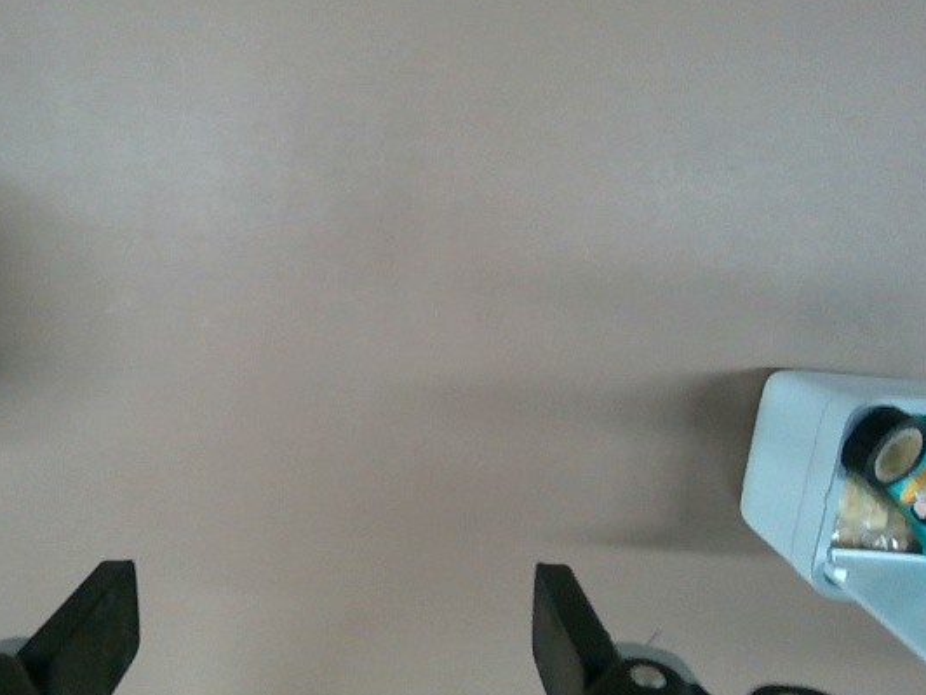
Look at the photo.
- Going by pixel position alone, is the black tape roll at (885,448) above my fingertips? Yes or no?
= yes
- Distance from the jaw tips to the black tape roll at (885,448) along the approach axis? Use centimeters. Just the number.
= 26.8
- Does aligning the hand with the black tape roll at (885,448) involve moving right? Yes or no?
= yes
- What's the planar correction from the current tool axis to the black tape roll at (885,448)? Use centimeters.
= 33.8 right, 2.4 down
